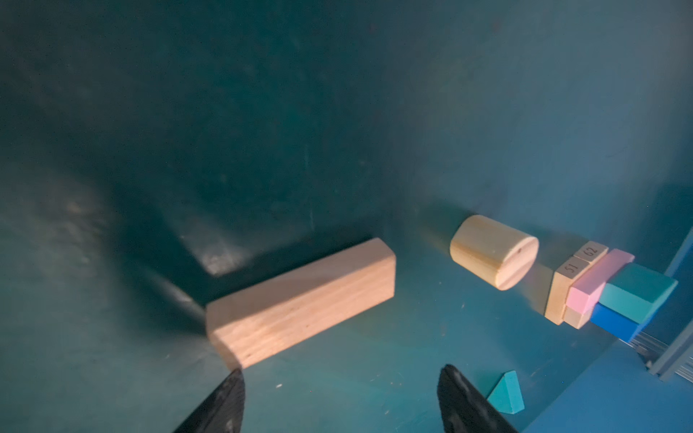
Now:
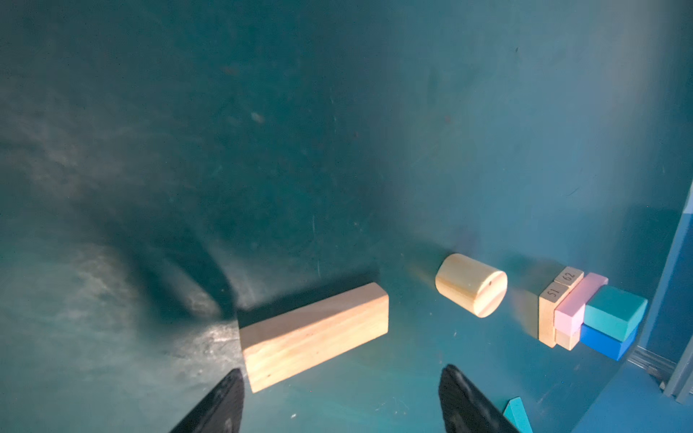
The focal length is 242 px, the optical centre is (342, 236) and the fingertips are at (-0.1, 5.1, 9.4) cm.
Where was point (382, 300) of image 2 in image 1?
[386, 262]
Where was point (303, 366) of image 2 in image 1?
[290, 342]
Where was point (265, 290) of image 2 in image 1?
[242, 245]
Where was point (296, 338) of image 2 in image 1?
[278, 314]
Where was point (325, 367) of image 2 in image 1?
[317, 338]
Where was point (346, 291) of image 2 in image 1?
[343, 249]
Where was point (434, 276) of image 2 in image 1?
[449, 240]
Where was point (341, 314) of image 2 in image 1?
[335, 282]
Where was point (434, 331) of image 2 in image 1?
[441, 301]
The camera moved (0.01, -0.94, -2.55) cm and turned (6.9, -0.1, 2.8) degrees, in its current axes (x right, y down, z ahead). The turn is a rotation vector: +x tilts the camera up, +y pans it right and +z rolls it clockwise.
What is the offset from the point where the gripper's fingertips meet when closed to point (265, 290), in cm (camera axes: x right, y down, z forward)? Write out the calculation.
Match in image 1: (242, 245)
Lens distortion: small
With the camera's turn undone = (242, 245) rotated by (-6.9, 0.1, -2.8) degrees = (242, 279)
Disparity in x = 242 - 265 = -23 px
Pixels from centre = 242 - 342 = -100 px
Depth = (focal length * move right - pixels from centre * move ahead) / disparity = (242 * 0.01 - (-100) * (-2.55)) / (-23) = (2.42 - 255) / (-23) = -252.58 / (-23) = 11.0 cm
Right of the camera: about -3.5 cm
Down from the camera: about 2.3 cm
From the fingertips = (right, down, depth) - fingertips = (-3.5, 2.3, 11.0) - (-0.1, 5.1, 9.4) = (-3.4, -2.8, 1.6) cm
Would closing now pinch that exact spot? no
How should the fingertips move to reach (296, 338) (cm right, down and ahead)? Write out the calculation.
Match in image 1: (278, 314)
Lens distortion: small
With the camera's turn undone = (278, 314) rotated by (-6.9, 0.1, -2.8) degrees = (280, 351)
Disparity in x = 280 - 296 = -16 px
Pixels from centre = 280 - 342 = -62 px
Depth = (focal length * move right - pixels from centre * move ahead) / disparity = (242 * 0.01 - (-62) * (-2.55)) / (-16) = (2.42 - 158.1) / (-16) = -155.68 / (-16) = 9.7 cm
Right of the camera: about -1.9 cm
Down from the camera: about 3.8 cm
From the fingertips = (right, down, depth) - fingertips = (-1.9, 3.8, 9.7) - (-0.1, 5.1, 9.4) = (-1.8, -1.3, 0.3) cm
Would closing now pinch that exact spot? maybe
